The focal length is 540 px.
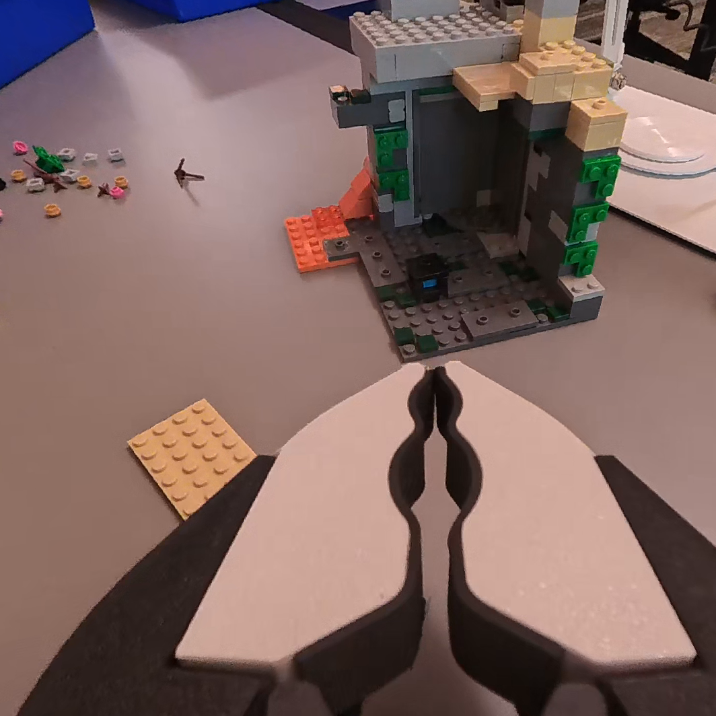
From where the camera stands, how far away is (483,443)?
96mm

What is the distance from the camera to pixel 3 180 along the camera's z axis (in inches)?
15.44

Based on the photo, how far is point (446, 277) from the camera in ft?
0.835

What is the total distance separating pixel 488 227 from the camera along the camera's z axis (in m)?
0.292

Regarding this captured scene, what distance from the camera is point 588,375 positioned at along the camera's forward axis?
0.727ft

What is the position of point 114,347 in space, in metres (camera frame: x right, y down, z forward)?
(-0.105, -0.003, 0.264)

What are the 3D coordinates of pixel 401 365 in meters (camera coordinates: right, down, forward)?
(0.022, 0.004, 0.239)

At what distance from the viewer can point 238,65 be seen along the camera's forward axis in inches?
20.58

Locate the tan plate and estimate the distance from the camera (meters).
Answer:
(190,454), 0.212 meters

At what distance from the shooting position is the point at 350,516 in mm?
83

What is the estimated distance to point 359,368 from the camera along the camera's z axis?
0.786 feet

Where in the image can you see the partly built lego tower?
(476,150)

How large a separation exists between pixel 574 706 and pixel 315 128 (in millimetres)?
423
